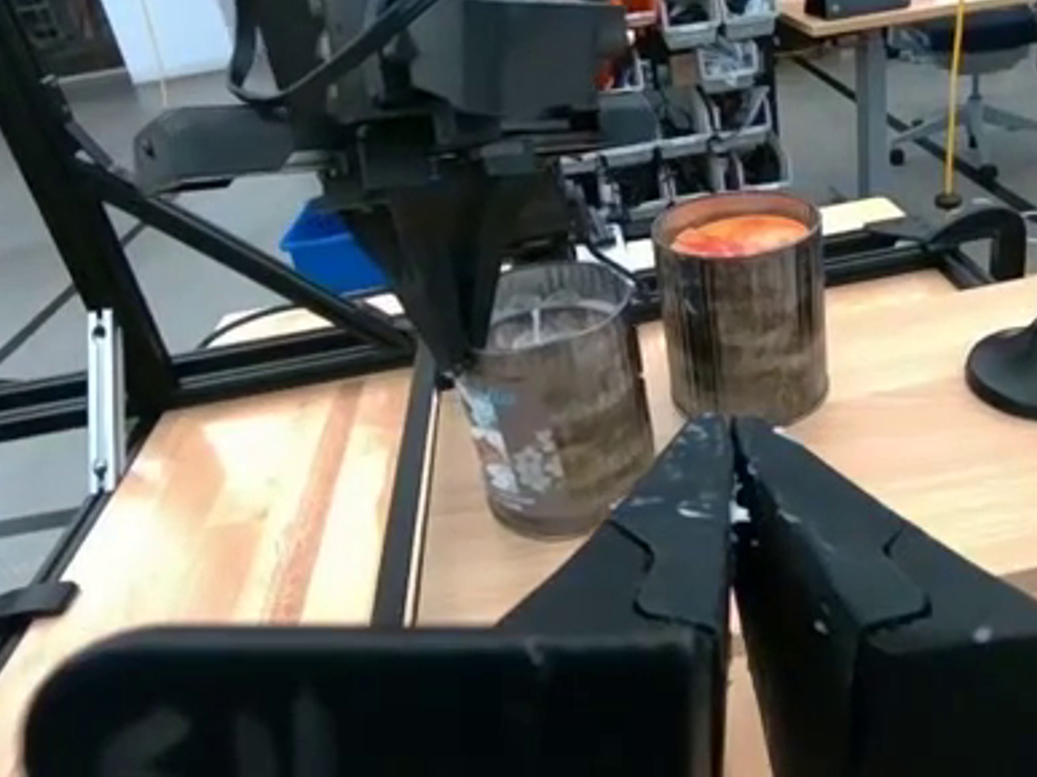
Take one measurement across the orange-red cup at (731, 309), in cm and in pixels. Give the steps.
True size ≈ 7.1 cm
Endpoints: (664, 315), (824, 302)
Size in the image = √((824 − 664)² + (315 − 302)²) = 161 px
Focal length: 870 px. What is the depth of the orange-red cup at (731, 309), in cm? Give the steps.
Depth = focal length × true size / size in the image = 870 × 7.1 / 161 = 38.4 cm
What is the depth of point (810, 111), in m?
4.027
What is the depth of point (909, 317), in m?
0.467
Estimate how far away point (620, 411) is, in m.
0.328
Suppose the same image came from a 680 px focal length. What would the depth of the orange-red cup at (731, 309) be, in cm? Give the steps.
Depth = focal length × true size / size in the image = 680 × 7.1 / 161 = 30.0 cm
